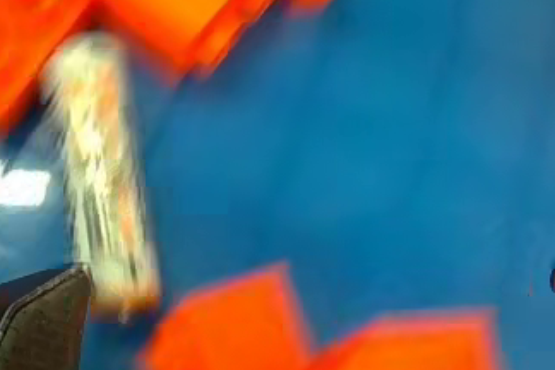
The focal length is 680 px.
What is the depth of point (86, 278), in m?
0.10
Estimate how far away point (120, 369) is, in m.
0.12
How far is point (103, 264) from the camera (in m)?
0.12
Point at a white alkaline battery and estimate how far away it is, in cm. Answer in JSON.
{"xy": [84, 79], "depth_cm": 12.8}
